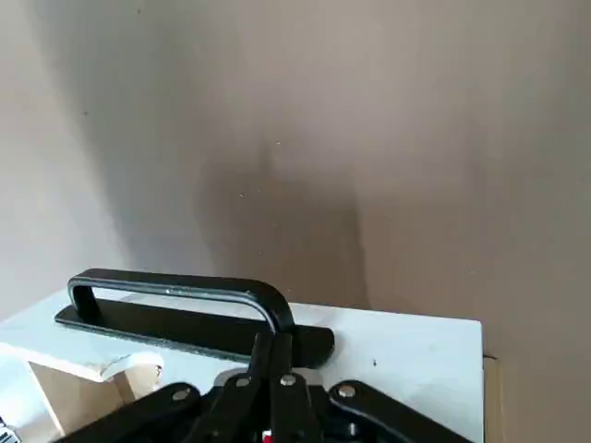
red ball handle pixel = no red ball handle in view
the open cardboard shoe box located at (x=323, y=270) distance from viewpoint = open cardboard shoe box not found
the black handle located at (x=174, y=291) camera distance = 19 cm
the point at (x=181, y=24) to the point at (x=129, y=222) dist = 24 cm
camera-to-point at (x=281, y=101) distance = 29 cm
